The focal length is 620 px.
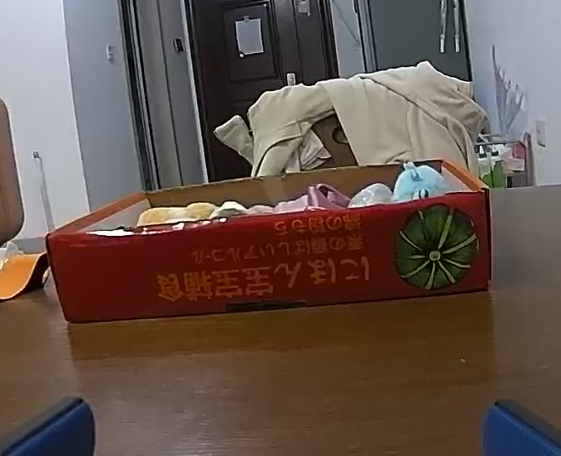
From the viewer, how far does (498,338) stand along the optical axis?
33.8 cm

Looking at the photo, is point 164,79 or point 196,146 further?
point 196,146

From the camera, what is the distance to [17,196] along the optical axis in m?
0.860

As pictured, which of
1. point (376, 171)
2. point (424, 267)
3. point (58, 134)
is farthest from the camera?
point (58, 134)

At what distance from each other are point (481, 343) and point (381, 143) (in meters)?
1.036

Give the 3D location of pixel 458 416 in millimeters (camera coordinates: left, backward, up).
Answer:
(-80, -259, -84)

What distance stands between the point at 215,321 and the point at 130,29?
12.853 feet

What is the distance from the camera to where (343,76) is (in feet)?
16.241

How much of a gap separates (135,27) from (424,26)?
203.3cm

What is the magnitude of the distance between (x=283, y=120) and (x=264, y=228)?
0.987 metres

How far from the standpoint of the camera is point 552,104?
1801mm

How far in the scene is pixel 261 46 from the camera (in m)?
4.984

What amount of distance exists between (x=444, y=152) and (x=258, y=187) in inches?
29.38

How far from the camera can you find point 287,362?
345 millimetres

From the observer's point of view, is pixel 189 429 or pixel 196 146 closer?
pixel 189 429

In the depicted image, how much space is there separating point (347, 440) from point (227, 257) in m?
0.203

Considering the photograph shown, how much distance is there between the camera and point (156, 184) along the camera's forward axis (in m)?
4.224

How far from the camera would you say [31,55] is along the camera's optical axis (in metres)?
2.898

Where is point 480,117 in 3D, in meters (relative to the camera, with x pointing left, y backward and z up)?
(-0.432, -1.275, 0.244)

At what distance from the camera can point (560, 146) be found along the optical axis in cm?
176.3

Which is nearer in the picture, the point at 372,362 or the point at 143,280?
the point at 372,362

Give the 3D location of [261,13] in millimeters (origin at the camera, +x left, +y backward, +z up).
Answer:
(160, -4918, 1787)

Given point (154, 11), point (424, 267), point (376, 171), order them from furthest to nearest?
1. point (154, 11)
2. point (376, 171)
3. point (424, 267)
